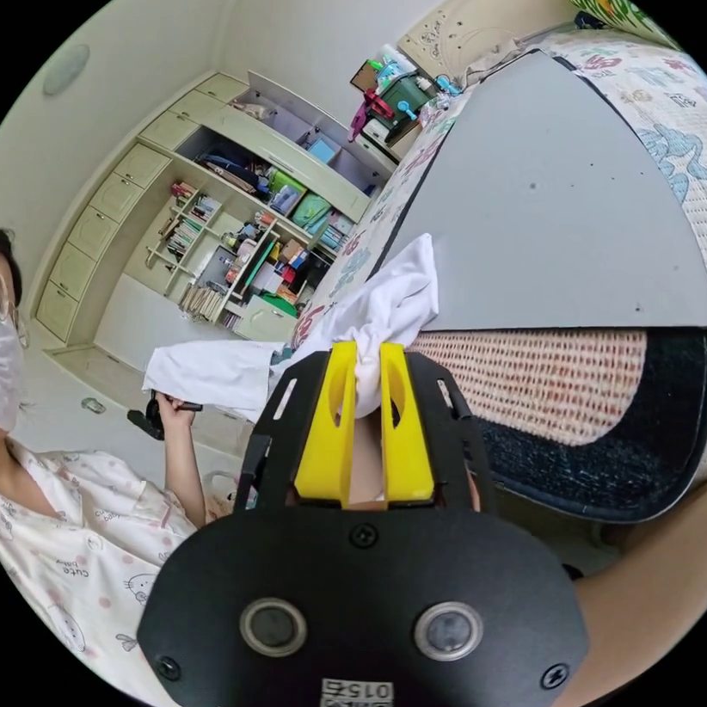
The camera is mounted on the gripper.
the spot at (337, 232) behind the spot at (194, 288) (depth) (meters) = 0.78
point-to-point distance the spot at (294, 249)–the spot at (337, 232) (meters) = 0.80
measured depth of the spot at (212, 267) (meters) = 3.28
camera depth of the spot at (241, 264) (meters) = 3.18
the spot at (194, 288) → the spot at (241, 264) length (meters) = 0.75
true distance the spot at (278, 217) to the spot at (212, 267) (meters) = 1.28
